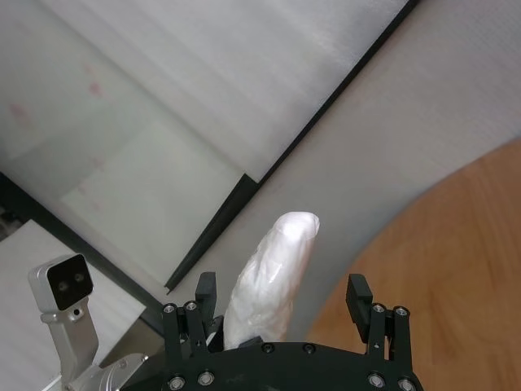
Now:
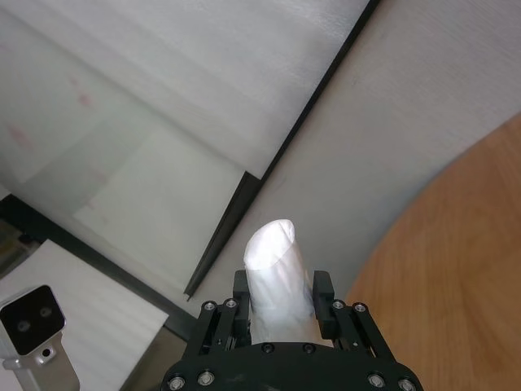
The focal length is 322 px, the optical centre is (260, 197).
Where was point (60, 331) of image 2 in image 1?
[87, 296]
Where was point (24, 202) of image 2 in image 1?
[10, 180]
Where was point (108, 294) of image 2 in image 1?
hidden
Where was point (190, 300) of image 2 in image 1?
[169, 294]
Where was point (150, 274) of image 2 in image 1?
[132, 265]
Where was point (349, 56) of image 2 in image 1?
[354, 82]
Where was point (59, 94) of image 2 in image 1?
[69, 79]
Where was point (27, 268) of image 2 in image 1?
[6, 247]
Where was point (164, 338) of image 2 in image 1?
[138, 330]
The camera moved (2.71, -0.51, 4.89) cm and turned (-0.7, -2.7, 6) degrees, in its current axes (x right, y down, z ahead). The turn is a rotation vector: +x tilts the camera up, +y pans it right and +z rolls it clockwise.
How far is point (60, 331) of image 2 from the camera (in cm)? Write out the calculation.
Same point in image 1: (87, 296)
Lens distortion: small
With the camera's turn undone = (87, 296) rotated by (0.7, 2.7, -6) degrees = (117, 306)
Disparity in x = 117 - 60 = 57 px
Pixels from centre = 117 - 260 = -143 px
Depth = (focal length * move right - pixels from centre * move ahead) / disparity = (322 * 2.71 - (-143) * 4.89) / 57 = (872.62 - (-699.27)) / 57 = 1571.89 / 57 = 27.6 cm
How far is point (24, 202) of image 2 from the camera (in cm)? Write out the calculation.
Same point in image 1: (10, 180)
Lens distortion: small
With the camera's turn undone = (10, 180) rotated by (0.7, 2.7, -6) degrees = (33, 201)
Disparity in x = 33 - 24 = 9 px, too small to triangulate
Estimated depth ~ 225.2 cm
